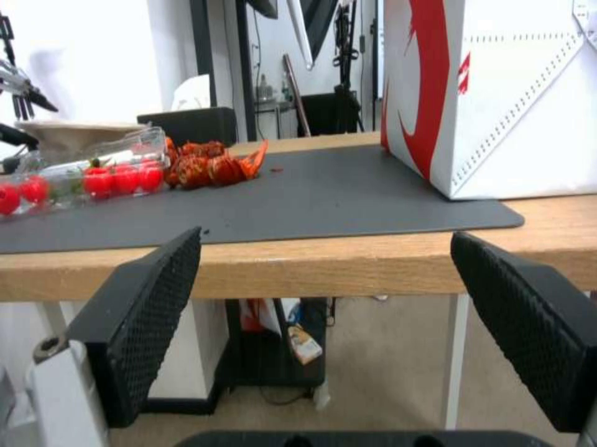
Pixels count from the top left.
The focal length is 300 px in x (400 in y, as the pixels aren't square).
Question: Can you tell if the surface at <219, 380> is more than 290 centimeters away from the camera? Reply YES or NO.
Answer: NO.

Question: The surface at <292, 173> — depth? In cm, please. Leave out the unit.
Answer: 42.3

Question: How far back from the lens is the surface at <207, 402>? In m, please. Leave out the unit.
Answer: 1.128

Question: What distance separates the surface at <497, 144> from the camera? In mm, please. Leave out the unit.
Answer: 235

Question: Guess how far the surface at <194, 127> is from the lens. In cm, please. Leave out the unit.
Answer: 76.5

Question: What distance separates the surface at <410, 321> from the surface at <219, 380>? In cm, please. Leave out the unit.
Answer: 92.3

